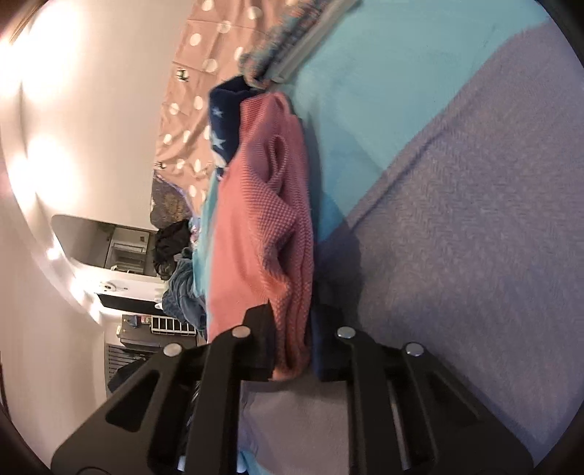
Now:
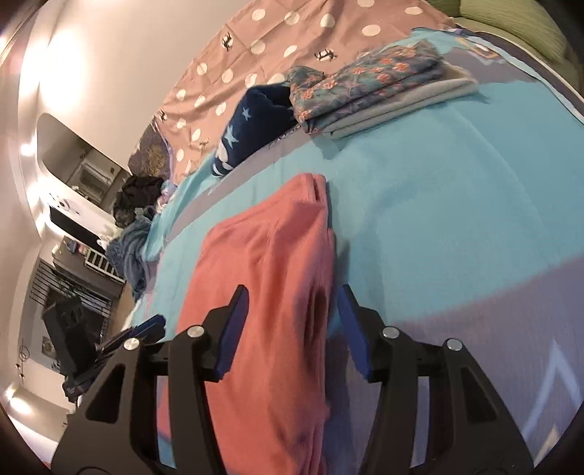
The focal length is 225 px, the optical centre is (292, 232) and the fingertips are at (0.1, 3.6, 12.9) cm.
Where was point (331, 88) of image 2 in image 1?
[264, 45]
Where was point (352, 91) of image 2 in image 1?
[280, 37]
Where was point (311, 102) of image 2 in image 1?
[254, 64]
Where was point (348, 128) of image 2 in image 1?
[292, 64]
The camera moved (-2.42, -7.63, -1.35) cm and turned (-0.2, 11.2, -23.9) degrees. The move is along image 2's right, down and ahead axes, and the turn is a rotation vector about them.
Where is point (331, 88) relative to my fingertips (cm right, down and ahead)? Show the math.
In image 1: (264, 45)
Lens distortion: too large to triangulate
Depth by eye ≈ 23.8 cm
Right of the camera ≈ 4.9 cm
Down from the camera ≈ -18.1 cm
Offset = (right, down, depth) - fingertips = (4.9, -18.1, 23.8) - (0.1, 3.6, 12.9) = (4.8, -21.7, 10.9) cm
Between the fingers? no
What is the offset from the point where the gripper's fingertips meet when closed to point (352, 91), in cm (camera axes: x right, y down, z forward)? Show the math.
In image 1: (280, 37)
Lens distortion: too large to triangulate
Depth by eye ≈ 21.7 cm
Right of the camera ≈ 6.9 cm
Down from the camera ≈ -16.3 cm
Offset = (right, down, depth) - fingertips = (6.9, -16.3, 21.7) - (0.1, 3.6, 12.9) = (6.8, -19.9, 8.8) cm
Between the fingers? no
